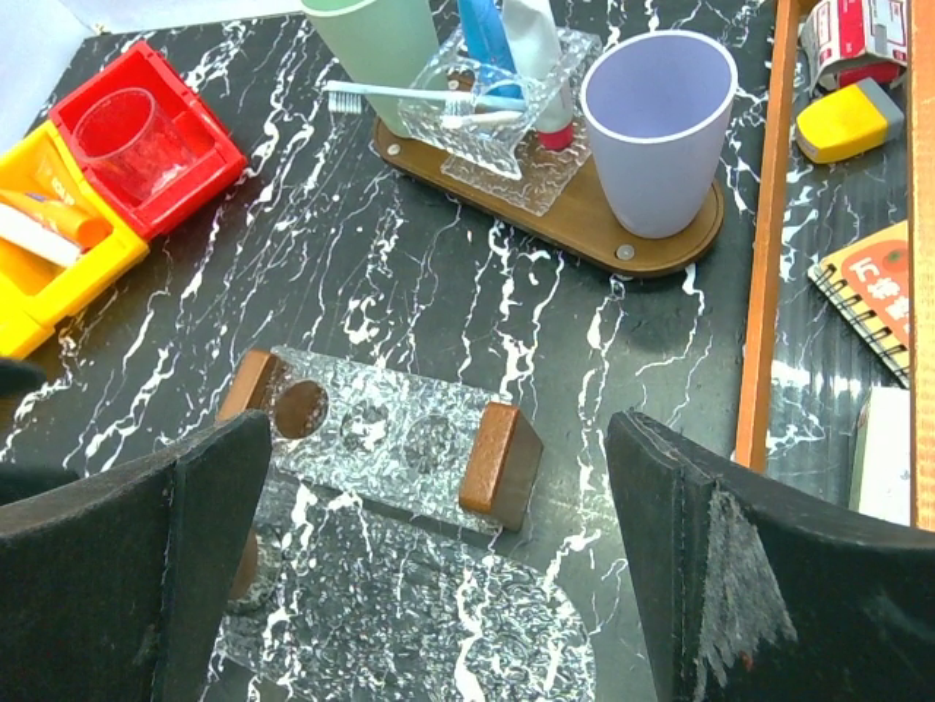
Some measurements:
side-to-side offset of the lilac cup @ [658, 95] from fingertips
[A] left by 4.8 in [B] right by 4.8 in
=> B
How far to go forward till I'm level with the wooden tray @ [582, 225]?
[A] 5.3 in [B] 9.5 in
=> B
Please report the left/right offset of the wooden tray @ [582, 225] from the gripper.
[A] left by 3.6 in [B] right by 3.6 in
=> B
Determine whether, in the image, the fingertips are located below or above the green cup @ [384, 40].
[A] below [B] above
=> A
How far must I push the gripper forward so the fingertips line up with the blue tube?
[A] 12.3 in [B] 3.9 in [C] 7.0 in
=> A
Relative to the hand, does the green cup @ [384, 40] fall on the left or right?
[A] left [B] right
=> A
